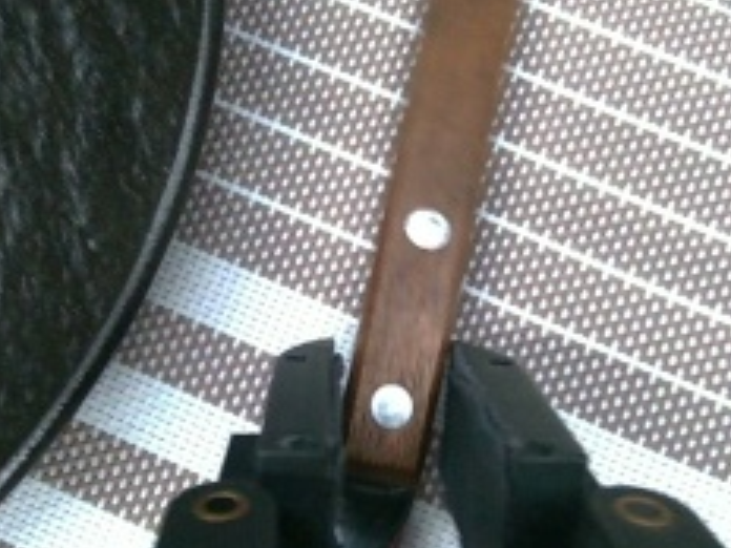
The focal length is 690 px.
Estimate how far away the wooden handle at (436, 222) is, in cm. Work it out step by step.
True span ~ 1.1 cm
Opposite edges: (386, 212), (473, 230)
Span in the image = sqrt((473 - 386)**2 + (230 - 212)**2) = 89 px
Distance from the camera = focal length * true span / span in the image = 690 * 1.1 / 89 = 8.5 cm
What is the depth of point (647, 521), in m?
0.065
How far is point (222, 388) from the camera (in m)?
0.115
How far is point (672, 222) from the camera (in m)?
0.116
